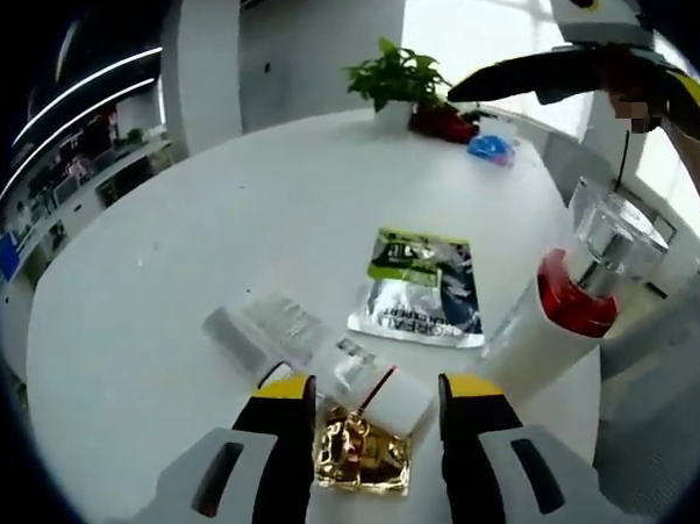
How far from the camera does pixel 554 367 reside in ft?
0.247

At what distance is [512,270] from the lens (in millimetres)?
254

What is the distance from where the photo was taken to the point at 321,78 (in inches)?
77.94

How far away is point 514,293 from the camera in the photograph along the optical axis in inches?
8.91

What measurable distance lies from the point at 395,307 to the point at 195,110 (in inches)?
102.74

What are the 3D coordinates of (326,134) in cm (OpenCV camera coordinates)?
(-8.7, -43.3, 75.6)

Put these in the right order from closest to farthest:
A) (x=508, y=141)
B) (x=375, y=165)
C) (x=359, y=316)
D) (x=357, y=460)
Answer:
1. (x=357, y=460)
2. (x=359, y=316)
3. (x=375, y=165)
4. (x=508, y=141)

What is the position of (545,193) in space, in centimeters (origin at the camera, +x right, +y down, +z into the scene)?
(48.9, -18.1, 46.0)

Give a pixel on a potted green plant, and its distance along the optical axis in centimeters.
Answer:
(399,80), 62.4 centimeters

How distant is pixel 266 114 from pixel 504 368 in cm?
318.9

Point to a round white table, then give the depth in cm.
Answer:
[184, 216], 36.8 cm

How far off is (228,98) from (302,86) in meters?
0.800

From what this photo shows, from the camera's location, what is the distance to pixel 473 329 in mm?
195

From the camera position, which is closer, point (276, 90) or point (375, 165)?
point (375, 165)

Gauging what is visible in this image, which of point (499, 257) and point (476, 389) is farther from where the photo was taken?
point (499, 257)

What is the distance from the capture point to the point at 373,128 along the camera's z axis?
83.5cm

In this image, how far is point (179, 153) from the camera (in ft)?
6.244

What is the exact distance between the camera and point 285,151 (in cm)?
60.7

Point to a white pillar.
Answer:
[208, 60]

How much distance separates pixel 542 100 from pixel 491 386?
0.185m

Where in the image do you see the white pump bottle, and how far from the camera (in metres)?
[566, 323], 0.063 metres
